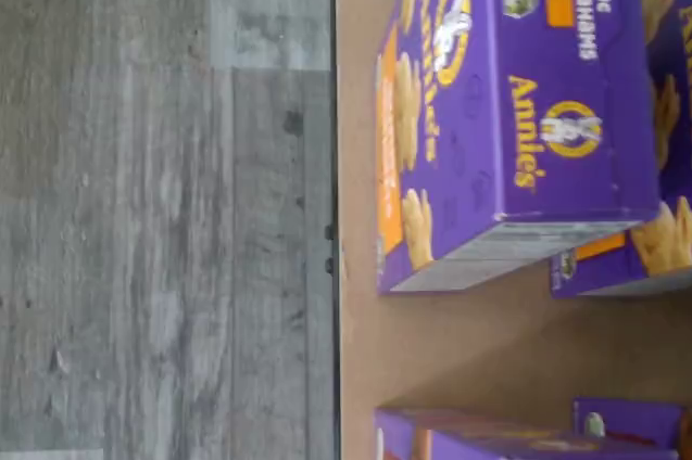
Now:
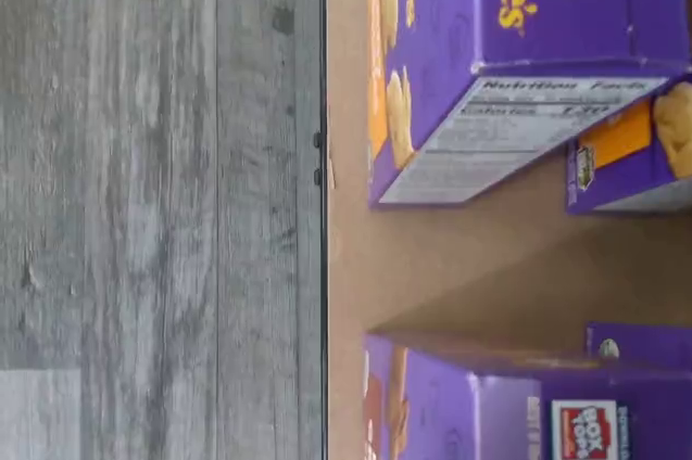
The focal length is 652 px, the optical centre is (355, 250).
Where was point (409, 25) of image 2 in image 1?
[429, 160]
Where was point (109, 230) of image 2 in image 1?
[132, 315]
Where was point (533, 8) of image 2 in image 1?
[542, 172]
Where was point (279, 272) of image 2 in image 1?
[290, 352]
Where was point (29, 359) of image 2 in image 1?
[55, 441]
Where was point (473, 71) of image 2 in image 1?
[496, 218]
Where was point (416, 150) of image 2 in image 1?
[435, 259]
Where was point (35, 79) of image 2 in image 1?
[66, 178]
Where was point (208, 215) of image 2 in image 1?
[224, 300]
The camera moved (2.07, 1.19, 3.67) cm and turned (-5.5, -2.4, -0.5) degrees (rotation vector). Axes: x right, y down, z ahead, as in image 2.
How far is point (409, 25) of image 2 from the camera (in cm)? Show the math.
Match in image 1: (429, 160)
Lens distortion: small
Without the rotation = (429, 160) rotated by (5.5, 2.4, 0.5) degrees = (460, 95)
Disparity in y = 95 - 25 = 70 px
Pixels from centre = 95 - 250 = -155 px
Depth = (focal length * move down - pixels from centre * move ahead) / disparity = (652 * 1.19 - (-155) * 3.67) / 70 = (775.88 - (-568.85)) / 70 = 1344.73 / 70 = 19.2 cm
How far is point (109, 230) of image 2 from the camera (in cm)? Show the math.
Match in image 1: (132, 315)
Lens distortion: small
Without the rotation = (132, 315) rotated by (5.5, 2.4, 0.5) degrees = (163, 250)
Disparity in x = 163 - 109 = 54 px
Pixels from centre = 163 - 355 = -192 px
Depth = (focal length * move right - pixels from centre * move ahead) / disparity = (652 * 2.07 - (-192) * 3.67) / 54 = (1349.64 - (-704.64)) / 54 = 2054.28 / 54 = 38.0 cm
